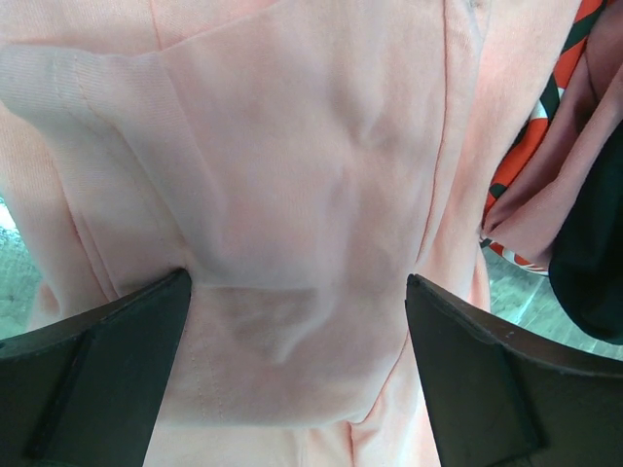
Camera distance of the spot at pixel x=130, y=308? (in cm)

10.4 cm from the camera.

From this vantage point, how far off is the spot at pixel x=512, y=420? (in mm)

Somewhere near 69 mm.

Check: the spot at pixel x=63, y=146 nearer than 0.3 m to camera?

Yes

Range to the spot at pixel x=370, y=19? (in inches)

The spot at pixel x=370, y=19 sits about 5.1 in away.

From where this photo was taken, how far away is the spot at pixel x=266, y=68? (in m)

0.124 m from the camera.

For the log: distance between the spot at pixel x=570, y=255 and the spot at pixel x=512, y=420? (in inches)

Roughly 4.6 in in a straight line.

